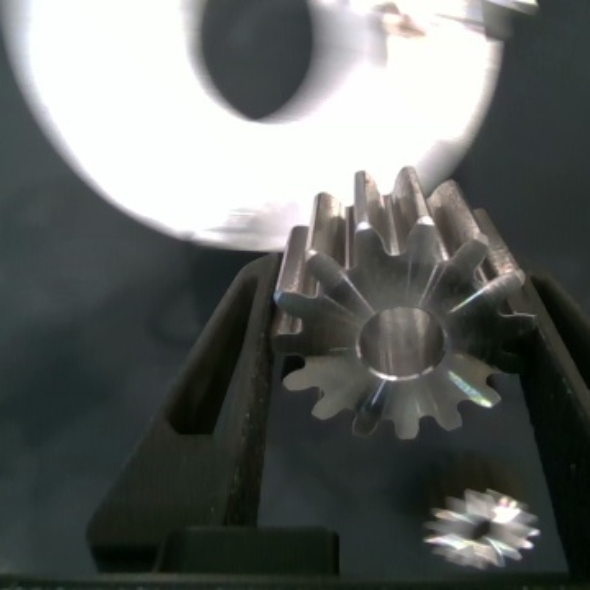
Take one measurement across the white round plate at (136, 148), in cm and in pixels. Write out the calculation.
True span ≈ 14.5 cm
Opposite edges: (40, 126), (477, 126)
Apparent span = 477 - 40 = 437 px
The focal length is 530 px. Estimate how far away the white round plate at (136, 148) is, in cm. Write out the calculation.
Depth = focal length * true span / apparent span = 530 * 14.5 / 437 = 17.6 cm
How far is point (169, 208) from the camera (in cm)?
18.7
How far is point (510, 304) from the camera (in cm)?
9.9
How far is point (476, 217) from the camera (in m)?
0.106
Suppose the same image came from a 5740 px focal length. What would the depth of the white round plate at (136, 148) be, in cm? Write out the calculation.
Depth = focal length * true span / apparent span = 5740 * 14.5 / 437 = 190.5 cm
